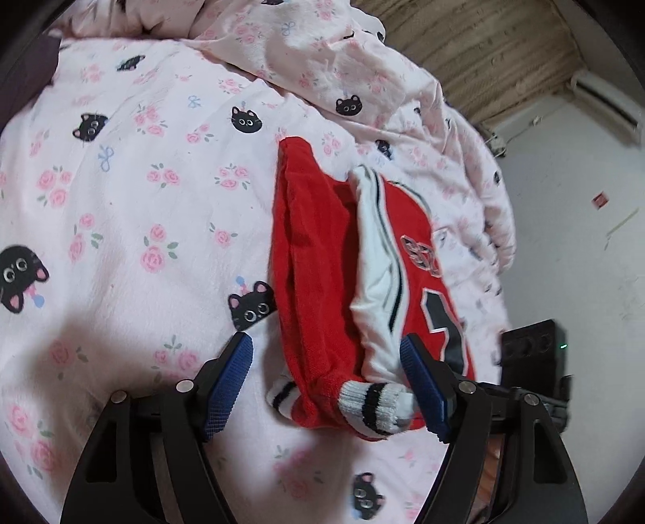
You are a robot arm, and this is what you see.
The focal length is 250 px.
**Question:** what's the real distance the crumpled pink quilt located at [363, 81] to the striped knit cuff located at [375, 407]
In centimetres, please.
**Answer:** 29.9 centimeters

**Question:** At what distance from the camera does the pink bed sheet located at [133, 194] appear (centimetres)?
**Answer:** 9.4 centimeters

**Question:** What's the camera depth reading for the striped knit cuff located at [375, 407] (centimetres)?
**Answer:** 8.3 centimeters

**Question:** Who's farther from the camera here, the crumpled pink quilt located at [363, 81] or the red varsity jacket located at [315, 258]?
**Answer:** the crumpled pink quilt

